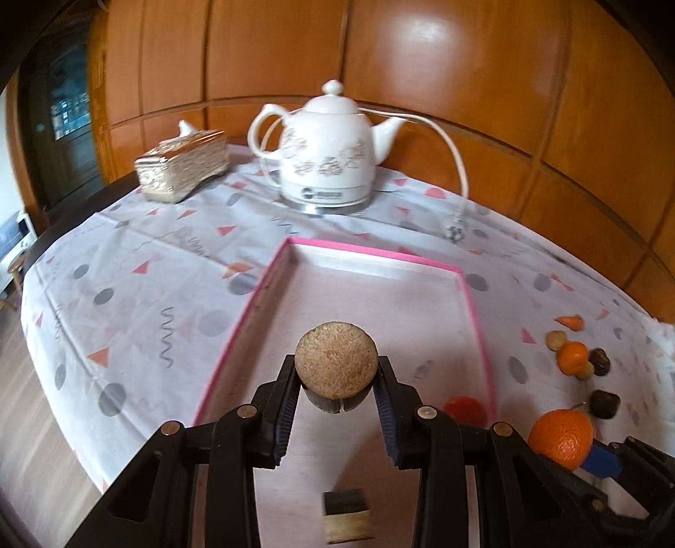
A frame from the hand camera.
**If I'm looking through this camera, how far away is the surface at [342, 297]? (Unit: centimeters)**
24.1 centimeters

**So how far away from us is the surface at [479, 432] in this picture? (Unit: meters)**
0.066 meters

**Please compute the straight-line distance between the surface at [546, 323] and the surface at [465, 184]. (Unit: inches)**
8.5 inches

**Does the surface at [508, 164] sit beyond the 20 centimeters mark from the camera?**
yes

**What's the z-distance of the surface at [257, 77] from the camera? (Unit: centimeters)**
39.9 centimeters

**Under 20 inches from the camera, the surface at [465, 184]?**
yes

